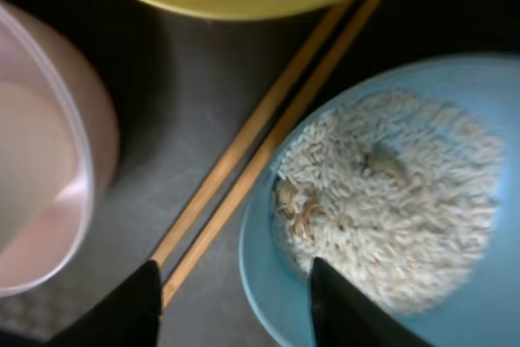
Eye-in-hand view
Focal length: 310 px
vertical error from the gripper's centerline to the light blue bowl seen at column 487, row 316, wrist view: down: 0.05 m
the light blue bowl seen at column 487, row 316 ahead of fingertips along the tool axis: 0.03 m
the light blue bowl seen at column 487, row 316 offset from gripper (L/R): right: 0.12 m
